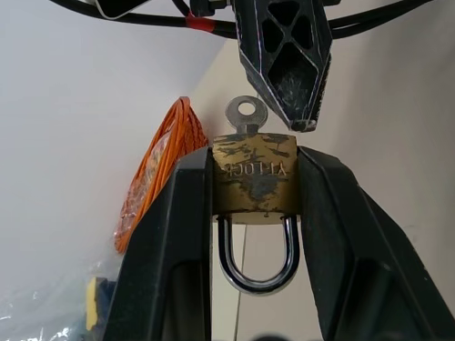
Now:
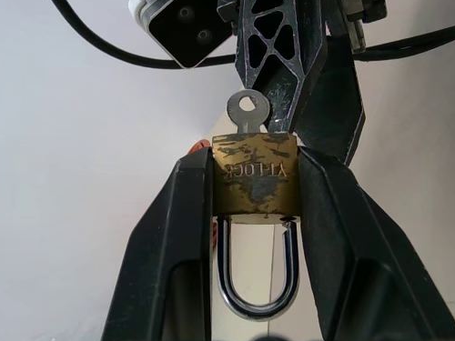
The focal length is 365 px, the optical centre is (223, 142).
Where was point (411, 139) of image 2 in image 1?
[387, 81]
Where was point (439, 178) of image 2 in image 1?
[411, 117]
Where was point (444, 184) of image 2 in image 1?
[416, 121]
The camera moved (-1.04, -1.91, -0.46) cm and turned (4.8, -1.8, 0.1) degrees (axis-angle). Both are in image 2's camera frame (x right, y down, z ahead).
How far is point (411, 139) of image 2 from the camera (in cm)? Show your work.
Match in image 1: (387, 81)
Lens distortion: small
Corrected for the turn = (387, 81) rotated by (-4.8, 1.8, -0.1) degrees = (399, 111)
Shift in y = 111 - 139 = -28 px
Pixels from centre = 111 - 142 = -31 px
Depth = (focal length * move down - pixels from centre * move ahead) / shift = (365 * (-1.91) - (-31) * (-0.46)) / (-28) = (-697.15 - 14.26) / (-28) = -711.41 / (-28) = 25.4 cm
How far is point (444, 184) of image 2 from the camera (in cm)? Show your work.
Match in image 1: (416, 121)
Lens distortion: small
Corrected for the turn = (416, 121) rotated by (-4.8, 1.8, -0.1) degrees = (431, 151)
Shift in y = 151 - 184 = -33 px
Pixels from centre = 151 - 142 = 9 px
Depth = (focal length * move down - pixels from centre * move ahead) / shift = (365 * (-1.91) - 9 * (-0.46)) / (-33) = (-697.15 - (-4.14)) / (-33) = -693.01 / (-33) = 21.0 cm
